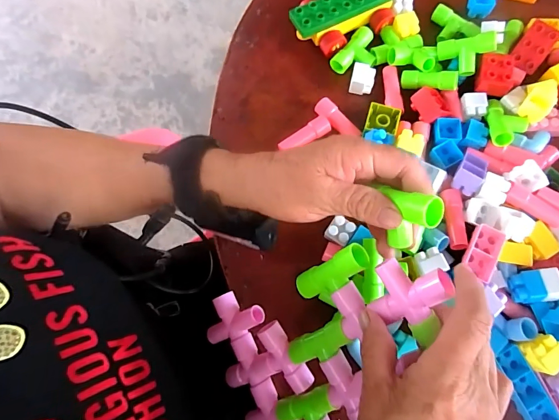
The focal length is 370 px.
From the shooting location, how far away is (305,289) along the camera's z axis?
0.270 m

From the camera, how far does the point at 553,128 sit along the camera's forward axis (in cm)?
34.0

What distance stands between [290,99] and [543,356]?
33.3cm

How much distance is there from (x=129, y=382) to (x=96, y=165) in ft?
0.482

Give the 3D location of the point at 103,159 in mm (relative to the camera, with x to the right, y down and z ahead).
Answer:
(-122, -36, 278)

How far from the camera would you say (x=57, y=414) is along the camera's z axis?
194 millimetres

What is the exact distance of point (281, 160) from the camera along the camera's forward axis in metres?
0.234

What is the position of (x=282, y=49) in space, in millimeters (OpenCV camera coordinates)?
(6, -179, 410)

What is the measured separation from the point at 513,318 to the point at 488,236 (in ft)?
0.248

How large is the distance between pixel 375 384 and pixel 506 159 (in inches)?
10.42

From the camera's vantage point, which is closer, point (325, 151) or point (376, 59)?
point (325, 151)

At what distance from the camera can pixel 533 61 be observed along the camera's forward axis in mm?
353

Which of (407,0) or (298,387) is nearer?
(298,387)

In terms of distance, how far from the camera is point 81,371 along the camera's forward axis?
207 mm

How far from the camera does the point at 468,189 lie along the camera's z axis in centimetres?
31.7

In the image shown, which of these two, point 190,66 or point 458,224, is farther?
point 190,66

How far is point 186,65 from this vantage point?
3.519 feet

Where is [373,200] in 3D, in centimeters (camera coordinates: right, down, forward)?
(5.9, -0.6, 22.0)

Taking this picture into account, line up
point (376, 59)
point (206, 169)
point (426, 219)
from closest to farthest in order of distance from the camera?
1. point (426, 219)
2. point (206, 169)
3. point (376, 59)

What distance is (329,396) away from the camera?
27.0cm

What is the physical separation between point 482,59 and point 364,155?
231 millimetres

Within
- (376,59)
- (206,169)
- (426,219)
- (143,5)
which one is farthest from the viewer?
(143,5)

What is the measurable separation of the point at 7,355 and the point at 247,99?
0.294 meters
